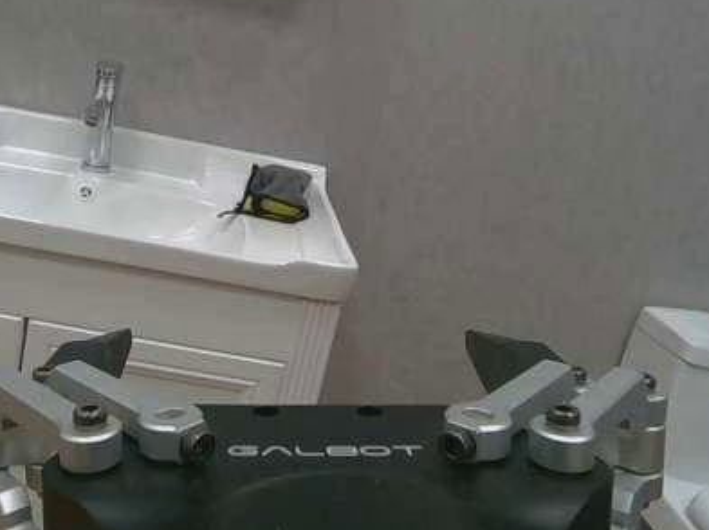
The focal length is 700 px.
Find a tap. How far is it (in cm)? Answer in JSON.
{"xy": [100, 112], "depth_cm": 118.2}
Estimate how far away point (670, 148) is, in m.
1.327
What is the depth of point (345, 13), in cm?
124.6
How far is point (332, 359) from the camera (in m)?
1.403
